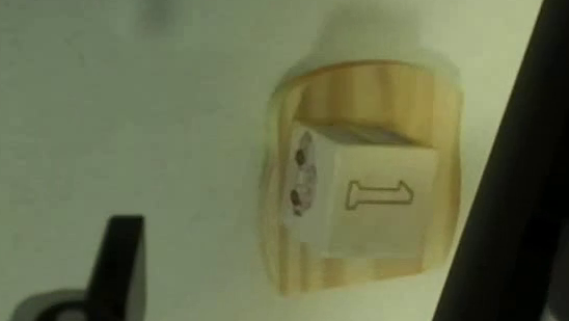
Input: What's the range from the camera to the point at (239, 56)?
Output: 8.6 inches.
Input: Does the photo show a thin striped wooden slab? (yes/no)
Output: Yes.
